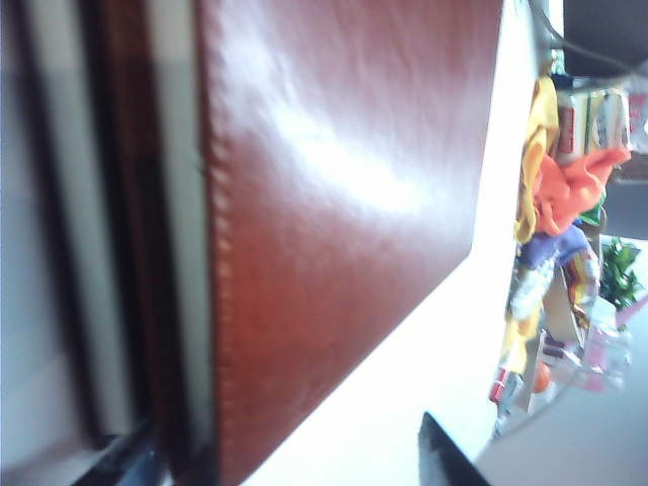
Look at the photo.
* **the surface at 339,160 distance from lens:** 11.0 centimeters
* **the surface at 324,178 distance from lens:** 10.6 centimeters
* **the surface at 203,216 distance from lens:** 8.0 centimeters
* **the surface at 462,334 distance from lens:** 51.6 centimeters
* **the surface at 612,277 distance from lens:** 141.7 centimeters
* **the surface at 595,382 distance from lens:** 132.6 centimeters
